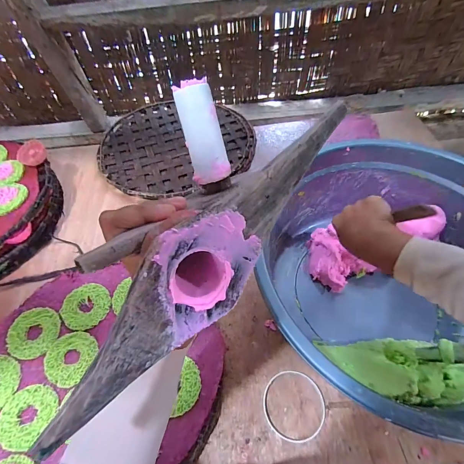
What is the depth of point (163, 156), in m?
0.731
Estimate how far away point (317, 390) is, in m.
0.403
